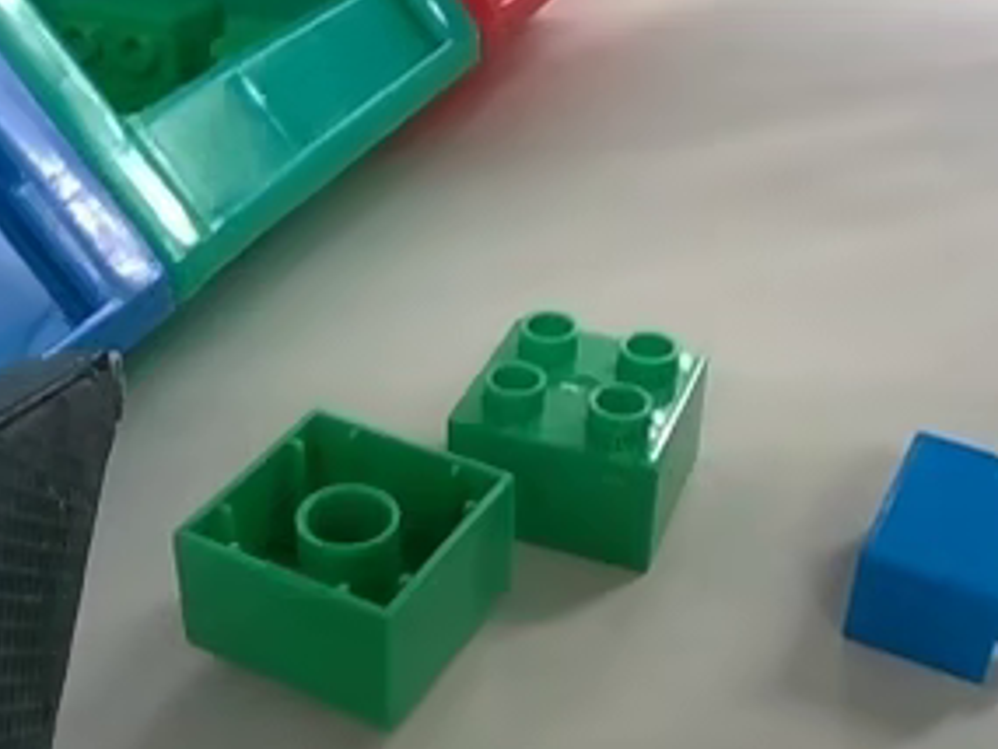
Q1. Camera-frame coordinates of the green blocks (x right, y down, z forward), in inches?
A1. (-0.7, 1.2, 6.8)

